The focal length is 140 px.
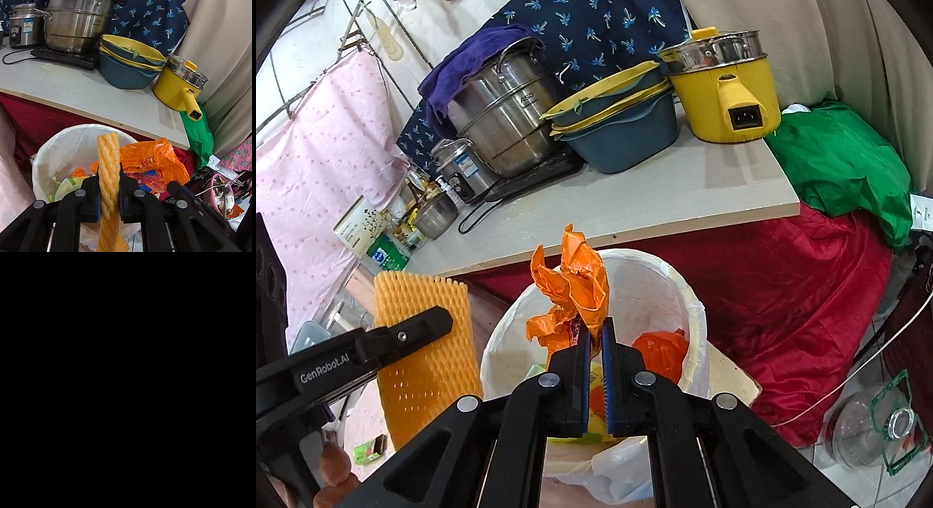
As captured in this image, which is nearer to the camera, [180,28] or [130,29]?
[180,28]

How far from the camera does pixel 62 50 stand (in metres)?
0.422

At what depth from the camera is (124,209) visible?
69mm

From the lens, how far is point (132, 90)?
1.525ft

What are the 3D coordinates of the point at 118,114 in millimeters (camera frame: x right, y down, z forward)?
(-18, -28, 348)

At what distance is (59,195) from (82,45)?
19.46 inches

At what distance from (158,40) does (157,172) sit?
0.661 metres

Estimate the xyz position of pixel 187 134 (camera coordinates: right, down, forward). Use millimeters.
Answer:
(260, 33, 536)

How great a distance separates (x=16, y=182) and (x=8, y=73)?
37.3 cm

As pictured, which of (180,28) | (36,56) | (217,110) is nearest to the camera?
(36,56)

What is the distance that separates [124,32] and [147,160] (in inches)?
31.42

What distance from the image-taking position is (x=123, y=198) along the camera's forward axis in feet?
0.252

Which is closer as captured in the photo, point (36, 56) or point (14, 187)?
point (14, 187)

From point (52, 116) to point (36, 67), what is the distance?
0.670ft

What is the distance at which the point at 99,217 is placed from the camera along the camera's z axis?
0.066m

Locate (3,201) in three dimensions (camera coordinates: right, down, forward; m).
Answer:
(-0.204, 0.129, 0.133)

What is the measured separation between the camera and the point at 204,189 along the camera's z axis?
2.113 feet

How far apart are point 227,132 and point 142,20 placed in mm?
843

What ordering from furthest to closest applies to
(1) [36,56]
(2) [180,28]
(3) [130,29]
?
(3) [130,29] > (2) [180,28] > (1) [36,56]

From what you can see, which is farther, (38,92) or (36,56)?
(36,56)

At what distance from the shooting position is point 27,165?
0.695 meters

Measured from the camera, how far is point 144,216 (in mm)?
60

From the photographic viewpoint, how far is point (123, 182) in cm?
9.2
